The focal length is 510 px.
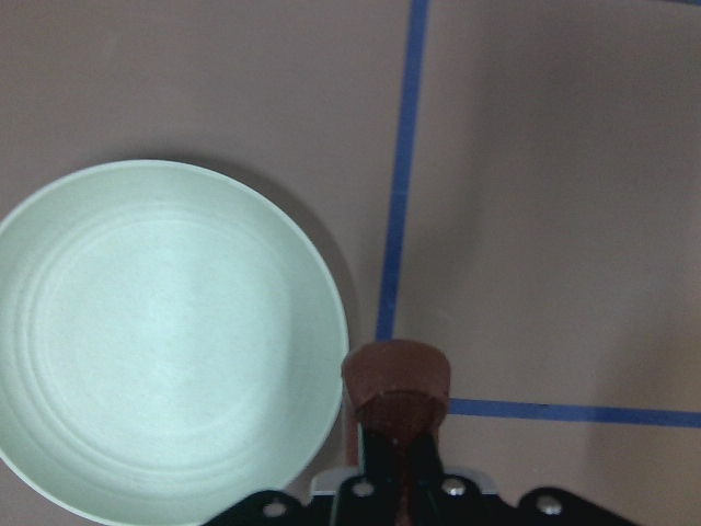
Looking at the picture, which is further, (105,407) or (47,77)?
(105,407)

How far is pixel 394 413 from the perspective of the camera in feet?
0.447

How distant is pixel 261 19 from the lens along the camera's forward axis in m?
0.266

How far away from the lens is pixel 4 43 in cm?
26.3

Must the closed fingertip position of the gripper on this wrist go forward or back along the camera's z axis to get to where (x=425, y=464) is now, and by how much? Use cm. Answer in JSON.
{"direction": "back", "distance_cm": 3.3}

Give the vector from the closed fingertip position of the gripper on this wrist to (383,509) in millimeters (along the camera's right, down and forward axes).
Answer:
(-6, -6, -53)

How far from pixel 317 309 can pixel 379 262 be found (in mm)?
44

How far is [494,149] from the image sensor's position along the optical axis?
11.00 inches

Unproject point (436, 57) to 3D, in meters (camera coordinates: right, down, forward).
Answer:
(0.043, -0.110, 0.271)

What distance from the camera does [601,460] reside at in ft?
1.009

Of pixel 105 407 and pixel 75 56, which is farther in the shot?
pixel 105 407

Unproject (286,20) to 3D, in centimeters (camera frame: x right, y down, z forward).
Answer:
(-3.6, -12.7, 26.6)

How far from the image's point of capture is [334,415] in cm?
26.9

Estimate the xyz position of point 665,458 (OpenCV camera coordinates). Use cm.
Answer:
(19.0, 12.0, 30.9)

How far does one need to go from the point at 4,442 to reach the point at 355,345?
0.639 feet

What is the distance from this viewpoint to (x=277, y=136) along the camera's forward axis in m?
0.274

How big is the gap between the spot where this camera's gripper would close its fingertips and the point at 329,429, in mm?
116

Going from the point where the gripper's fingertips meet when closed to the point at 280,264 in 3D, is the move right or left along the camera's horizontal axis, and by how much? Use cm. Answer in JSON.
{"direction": "left", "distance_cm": 5.2}

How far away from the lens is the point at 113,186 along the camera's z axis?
0.259m

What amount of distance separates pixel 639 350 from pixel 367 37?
0.777 ft

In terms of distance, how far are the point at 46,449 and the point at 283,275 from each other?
16.4 cm

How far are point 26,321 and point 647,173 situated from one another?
0.353m

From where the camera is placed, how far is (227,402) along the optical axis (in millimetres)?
290

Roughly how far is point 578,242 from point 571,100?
0.079 m

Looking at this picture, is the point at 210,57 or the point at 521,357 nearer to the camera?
the point at 210,57
